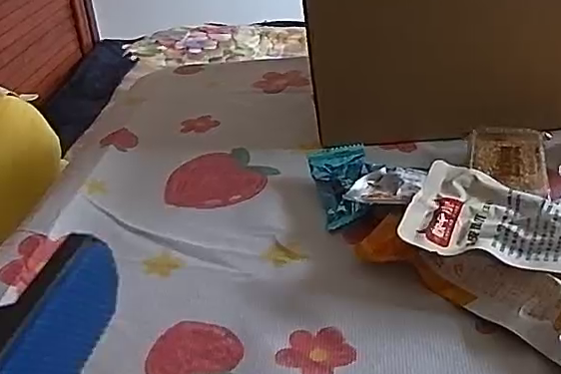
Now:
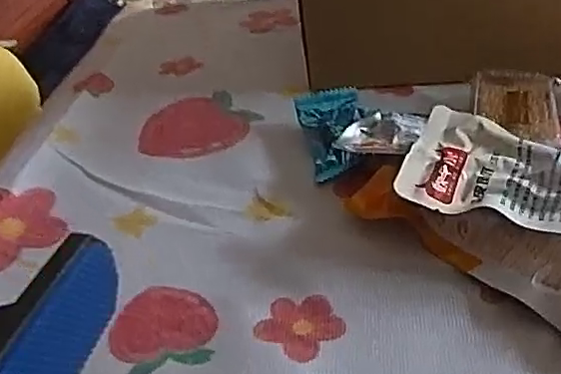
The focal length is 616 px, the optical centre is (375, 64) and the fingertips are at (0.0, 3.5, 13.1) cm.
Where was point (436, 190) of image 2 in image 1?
[435, 235]
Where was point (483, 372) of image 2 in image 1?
out of view
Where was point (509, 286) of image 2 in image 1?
[499, 318]
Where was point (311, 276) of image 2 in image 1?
[325, 311]
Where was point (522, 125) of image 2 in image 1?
[513, 176]
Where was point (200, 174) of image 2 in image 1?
[222, 222]
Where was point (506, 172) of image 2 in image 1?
[497, 218]
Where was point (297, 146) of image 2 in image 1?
[311, 197]
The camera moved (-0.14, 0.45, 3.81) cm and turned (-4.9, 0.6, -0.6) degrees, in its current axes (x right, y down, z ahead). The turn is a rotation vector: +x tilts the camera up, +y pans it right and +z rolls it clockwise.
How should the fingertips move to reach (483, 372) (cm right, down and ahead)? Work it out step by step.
Match in image 1: out of view, so can't triangulate
Depth by eye ≈ 20.7 cm
Right of the camera ≈ 4.1 cm
Down from the camera ≈ 11.5 cm
Offset = (right, down, depth) - fingertips = (4.1, 11.5, 20.7) - (0.0, 3.5, 13.1) = (4.1, 8.0, 7.6) cm
Between the fingers? no
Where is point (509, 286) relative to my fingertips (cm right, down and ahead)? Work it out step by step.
Match in image 1: (499, 318)
Lens distortion: too large to triangulate
Depth by eye ≈ 23.7 cm
Right of the camera ≈ 5.5 cm
Down from the camera ≈ 9.1 cm
Offset = (right, down, depth) - fingertips = (5.5, 9.1, 23.7) - (0.0, 3.5, 13.1) = (5.5, 5.6, 10.6) cm
Between the fingers? no
